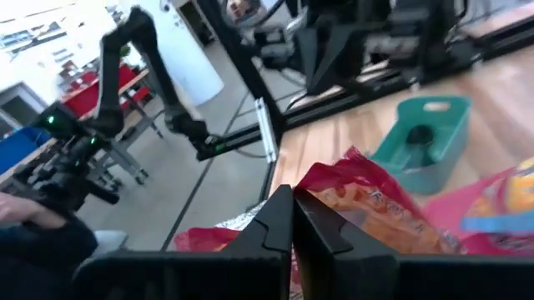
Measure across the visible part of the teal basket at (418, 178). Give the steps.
Real size ~ 11.0 cm
Edge pixels: (395, 122), (459, 156)
Size in pixels = sqrt((459 - 395)**2 + (156 - 122)**2) = 72 px
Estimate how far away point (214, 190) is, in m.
2.428
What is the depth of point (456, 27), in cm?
56.0
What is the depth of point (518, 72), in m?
0.446
